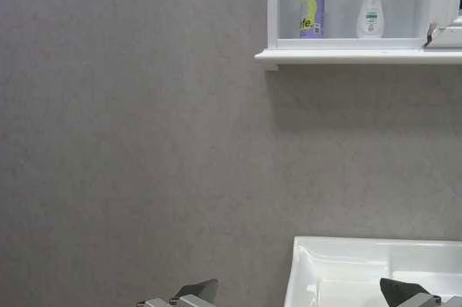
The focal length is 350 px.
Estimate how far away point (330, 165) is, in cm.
77.0
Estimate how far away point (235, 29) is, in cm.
72.2
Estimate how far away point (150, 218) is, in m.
0.845
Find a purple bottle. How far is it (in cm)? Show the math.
Pixel: (314, 2)
Edge pixels: (300, 14), (323, 14)
Span in pixels = 323 - 300 = 23 px
Physical span ≈ 4.1 cm
Distance from the camera = focal length × physical span / span in pixels = 350 × 4.1 / 23 = 62.4 cm
